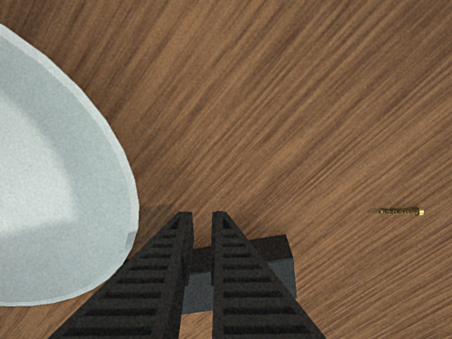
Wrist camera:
how far ahead of the gripper tips is the bolt along its axis
Measure in centimetres.
Answer: 1.6 cm
relative position of the spot at pixel x=308, y=48 wrt fingertips in gripper coords
A. 4.2 cm left, then 7.1 cm down, then 1.9 cm forward B. 4.2 cm right, then 7.1 cm up, then 1.9 cm forward C. 4.2 cm right, then 7.1 cm down, then 1.9 cm forward D. 4.2 cm left, then 7.1 cm up, then 1.9 cm forward
Answer: B
Which is closer to the manipulator's fingertips, the spot at pixel x=244, y=175 or the spot at pixel x=339, y=214?
A. the spot at pixel x=244, y=175 B. the spot at pixel x=339, y=214
Answer: A
Is the gripper's aim off the bolt by no more than 5 cm?
A. Yes B. No
Answer: B
